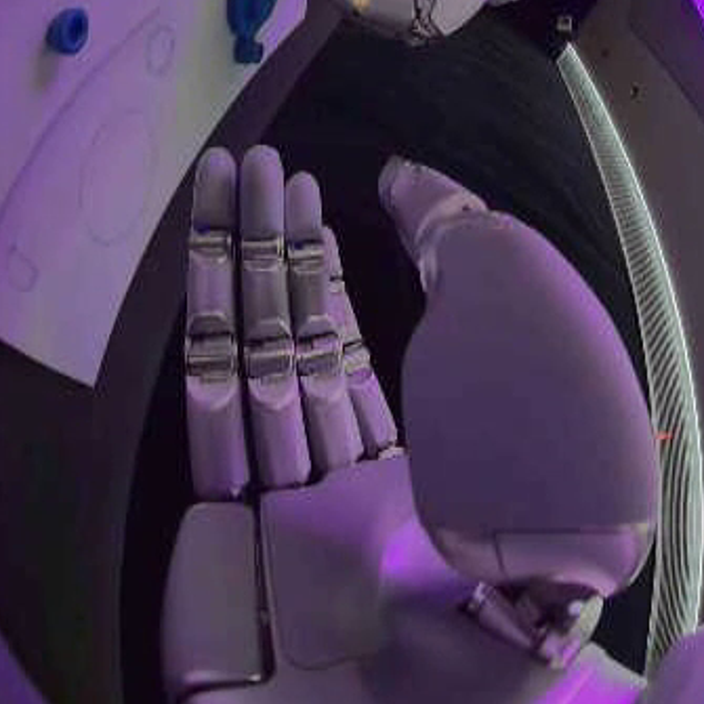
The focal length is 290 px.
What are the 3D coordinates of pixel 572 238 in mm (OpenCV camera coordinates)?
(958, -372, 934)

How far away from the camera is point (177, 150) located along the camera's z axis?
16.4cm

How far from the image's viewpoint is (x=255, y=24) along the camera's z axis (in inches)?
6.09

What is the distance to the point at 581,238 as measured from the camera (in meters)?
0.944

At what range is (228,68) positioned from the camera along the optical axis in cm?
17.3

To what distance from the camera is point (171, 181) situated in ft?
0.568

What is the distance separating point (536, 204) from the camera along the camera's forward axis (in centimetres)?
92.7

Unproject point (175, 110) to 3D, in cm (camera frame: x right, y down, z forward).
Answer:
(-12.5, -11.9, 14.1)

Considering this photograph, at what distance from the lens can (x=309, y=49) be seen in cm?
34.5

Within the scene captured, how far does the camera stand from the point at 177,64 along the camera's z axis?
12.0 centimetres

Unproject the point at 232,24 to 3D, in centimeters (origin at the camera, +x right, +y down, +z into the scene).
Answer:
(-10.1, -18.4, 14.2)

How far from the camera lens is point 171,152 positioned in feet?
0.519
